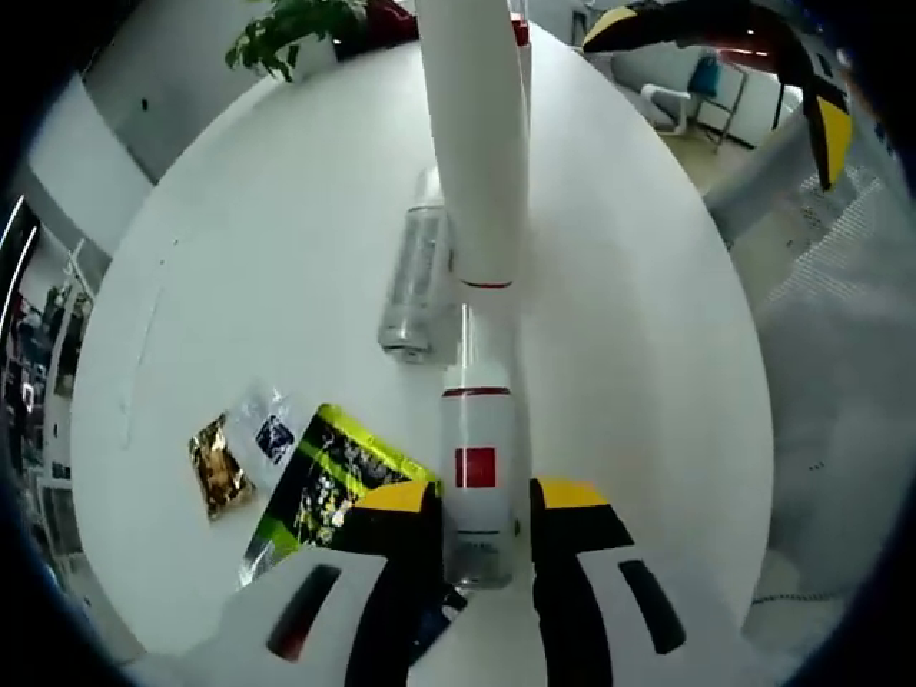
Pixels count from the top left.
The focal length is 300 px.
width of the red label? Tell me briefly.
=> Around 0.014 m, I'd say.
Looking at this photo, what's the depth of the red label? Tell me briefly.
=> The red label sits about 0.103 m away.
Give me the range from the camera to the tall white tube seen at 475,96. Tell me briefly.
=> Close to 0.050 m.
